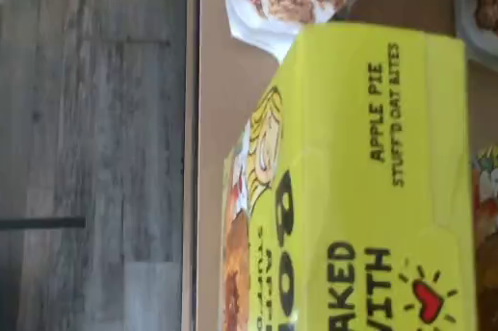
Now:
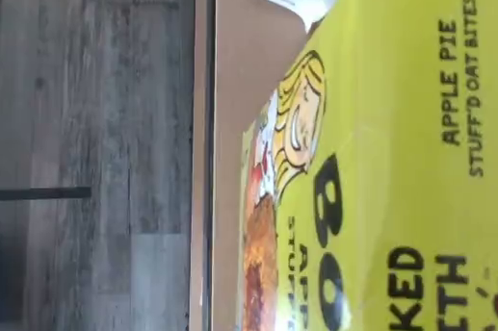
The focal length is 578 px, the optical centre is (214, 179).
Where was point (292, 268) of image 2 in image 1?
[260, 271]
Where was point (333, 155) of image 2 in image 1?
[287, 171]
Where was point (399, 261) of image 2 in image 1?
[336, 253]
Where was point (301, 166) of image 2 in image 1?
[267, 183]
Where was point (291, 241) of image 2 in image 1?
[260, 248]
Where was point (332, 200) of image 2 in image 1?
[287, 207]
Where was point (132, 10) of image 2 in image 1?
[126, 47]
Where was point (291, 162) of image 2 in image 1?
[260, 180]
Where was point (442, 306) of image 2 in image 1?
[370, 288]
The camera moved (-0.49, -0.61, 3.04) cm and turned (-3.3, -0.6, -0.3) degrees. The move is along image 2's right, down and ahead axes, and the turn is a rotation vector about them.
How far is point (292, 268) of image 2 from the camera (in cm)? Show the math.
Match in image 1: (260, 271)
Lens distortion: small
Without the rotation = (260, 271) rotated by (3.3, 0.6, 0.3) degrees = (265, 237)
Shift in y = 237 − 268 = -31 px
Pixels from centre = 237 − 179 = 58 px
Depth = (focal length × move down − pixels from centre × move ahead) / shift = (578 × (-0.61) − 58 × 3.04) / (-31) = (-352.58 − 176.32) / (-31) = -528.9 / (-31) = 17.1 cm
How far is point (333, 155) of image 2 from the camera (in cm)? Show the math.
Match in image 1: (287, 171)
Lens distortion: small
Without the rotation = (287, 171) rotated by (3.3, 0.6, 0.3) degrees = (293, 138)
Shift in x = 293 − 333 = -40 px
Pixels from centre = 293 − 214 = 79 px
Depth = (focal length × move right − pixels from centre × move ahead) / shift = (578 × (-0.49) − 79 × 3.04) / (-40) = (-283.22 − 240.16) / (-40) = -523.38 / (-40) = 13.1 cm
